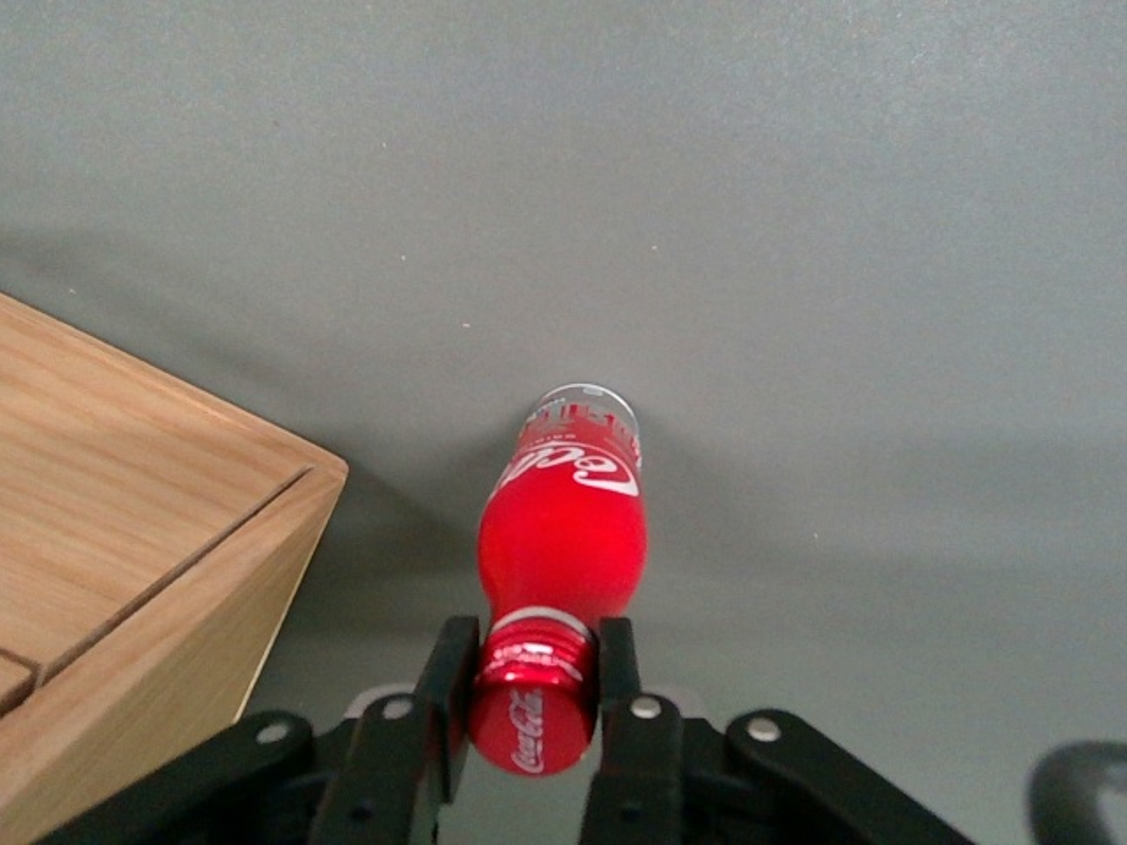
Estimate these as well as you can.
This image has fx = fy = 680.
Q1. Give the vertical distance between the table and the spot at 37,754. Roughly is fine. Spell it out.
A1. Nineteen centimetres

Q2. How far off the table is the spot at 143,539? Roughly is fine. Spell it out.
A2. Eleven centimetres

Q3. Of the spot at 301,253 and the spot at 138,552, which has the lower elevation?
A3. The spot at 301,253

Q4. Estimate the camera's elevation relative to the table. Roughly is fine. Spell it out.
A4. Thirty centimetres

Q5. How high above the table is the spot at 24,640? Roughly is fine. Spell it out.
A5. Sixteen centimetres

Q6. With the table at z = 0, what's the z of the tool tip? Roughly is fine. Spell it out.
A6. Sixteen centimetres

